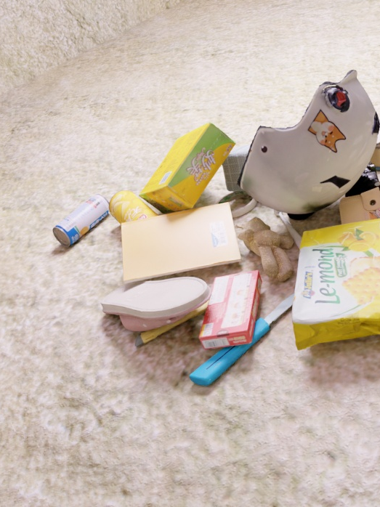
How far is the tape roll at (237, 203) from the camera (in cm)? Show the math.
Opposite edges: (229, 193), (248, 213)
True size across the view ≈ 5.4 cm
Size in the image = sqrt((248 - 229)^2 + (213 - 193)^2) = 28 px
Focal length ≈ 670 px
Distance = focal length * true size / size in the image = 670 * 5.4 / 28 = 129.2 cm
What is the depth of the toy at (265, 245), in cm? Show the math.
Opposite edges: (248, 220), (290, 277)
True size across the view ≈ 11.9 cm
Size in the image = sqrt((290 - 248)^2 + (277 - 220)^2) = 71 px
Distance = focal length * true size / size in the image = 670 * 11.9 / 71 = 112.3 cm
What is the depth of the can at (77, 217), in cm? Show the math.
Opposite edges: (57, 240), (106, 199)
True size across the view ≈ 14.0 cm
Size in the image = sqrt((106 - 57)^2 + (240 - 199)^2) = 64 px
Distance = focal length * true size / size in the image = 670 * 14.0 / 64 = 146.6 cm
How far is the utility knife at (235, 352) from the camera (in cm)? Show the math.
Opposite edges: (193, 381), (294, 297)
True size across the view ≈ 19.2 cm
Size in the image = sqrt((294 - 193)^2 + (381 - 297)^2) = 131 px
Distance = focal length * true size / size in the image = 670 * 19.2 / 131 = 98.2 cm
